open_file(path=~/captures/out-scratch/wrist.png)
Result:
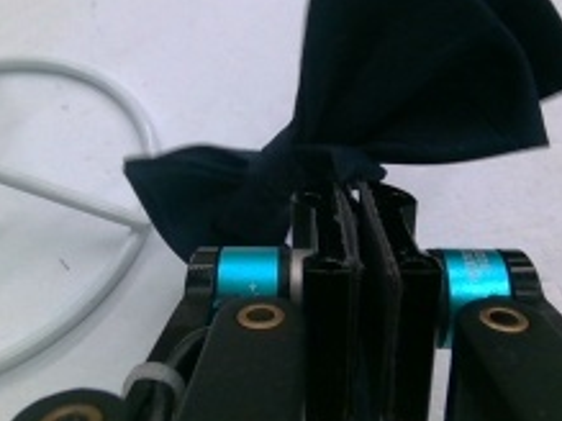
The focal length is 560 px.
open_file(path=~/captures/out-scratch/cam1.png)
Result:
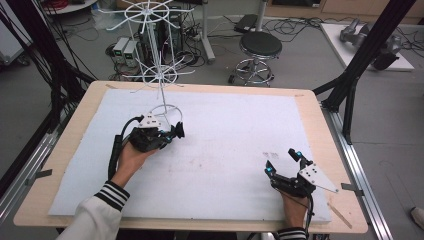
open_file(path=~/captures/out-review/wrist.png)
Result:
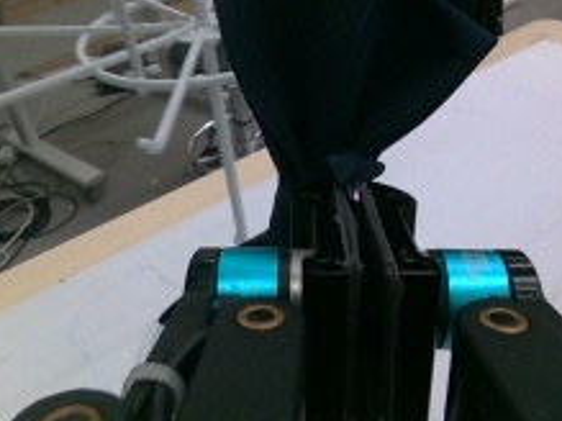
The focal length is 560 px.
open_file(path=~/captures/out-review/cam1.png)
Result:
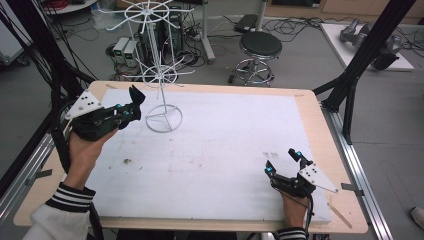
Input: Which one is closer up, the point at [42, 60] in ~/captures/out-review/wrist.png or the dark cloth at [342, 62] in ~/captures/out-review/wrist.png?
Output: dark cloth at [342, 62] in ~/captures/out-review/wrist.png
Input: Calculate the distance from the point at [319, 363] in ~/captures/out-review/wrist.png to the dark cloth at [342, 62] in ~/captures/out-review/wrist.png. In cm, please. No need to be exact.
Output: 5
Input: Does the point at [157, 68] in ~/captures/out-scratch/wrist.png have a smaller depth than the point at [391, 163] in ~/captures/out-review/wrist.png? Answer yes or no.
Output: yes
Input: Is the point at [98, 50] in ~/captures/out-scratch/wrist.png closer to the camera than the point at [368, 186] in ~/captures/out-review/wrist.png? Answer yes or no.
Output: no
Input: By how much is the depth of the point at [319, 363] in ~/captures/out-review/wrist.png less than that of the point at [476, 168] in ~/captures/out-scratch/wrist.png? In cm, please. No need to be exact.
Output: 11
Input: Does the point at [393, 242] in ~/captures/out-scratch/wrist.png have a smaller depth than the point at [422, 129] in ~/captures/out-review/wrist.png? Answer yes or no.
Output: yes
